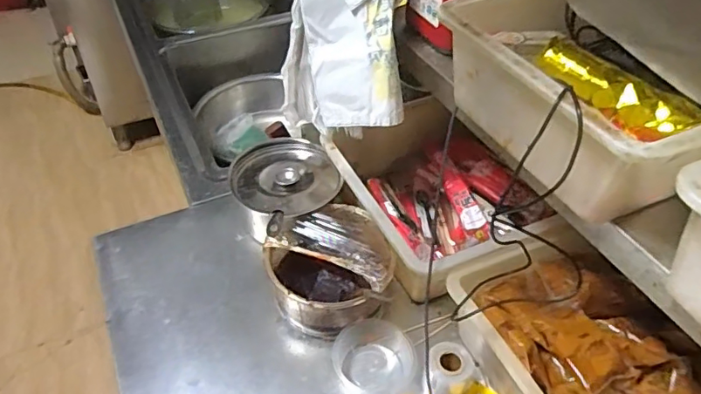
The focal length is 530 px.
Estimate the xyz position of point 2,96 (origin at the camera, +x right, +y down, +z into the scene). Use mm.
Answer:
(-1651, -479, 2412)

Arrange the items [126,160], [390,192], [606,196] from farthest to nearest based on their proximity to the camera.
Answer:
1. [126,160]
2. [390,192]
3. [606,196]

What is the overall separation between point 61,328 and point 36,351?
0.091 m

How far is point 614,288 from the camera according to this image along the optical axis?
65.8 centimetres

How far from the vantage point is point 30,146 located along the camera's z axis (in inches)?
84.07

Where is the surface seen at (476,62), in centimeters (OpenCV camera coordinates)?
(13.1, -14.2, 56.9)

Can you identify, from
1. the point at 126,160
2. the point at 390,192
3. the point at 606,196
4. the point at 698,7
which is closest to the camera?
the point at 606,196

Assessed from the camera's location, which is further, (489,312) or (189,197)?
(189,197)

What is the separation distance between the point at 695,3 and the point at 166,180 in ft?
6.206

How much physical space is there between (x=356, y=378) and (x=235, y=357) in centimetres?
16.7

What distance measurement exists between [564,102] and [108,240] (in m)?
0.704

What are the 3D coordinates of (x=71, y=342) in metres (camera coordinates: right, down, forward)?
(-0.834, 0.434, 1.536)

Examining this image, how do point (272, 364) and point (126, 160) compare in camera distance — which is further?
point (126, 160)

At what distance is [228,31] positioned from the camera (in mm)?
1370

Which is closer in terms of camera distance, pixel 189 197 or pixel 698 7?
pixel 698 7

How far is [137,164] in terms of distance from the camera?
2127 millimetres

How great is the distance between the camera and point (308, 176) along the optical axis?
0.822 m

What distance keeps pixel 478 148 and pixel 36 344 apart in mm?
1387

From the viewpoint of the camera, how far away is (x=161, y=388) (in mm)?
678

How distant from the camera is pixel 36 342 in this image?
4.977 ft

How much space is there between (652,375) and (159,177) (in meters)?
1.885

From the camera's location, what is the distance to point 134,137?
2.166 meters

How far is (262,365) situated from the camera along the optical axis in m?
0.710
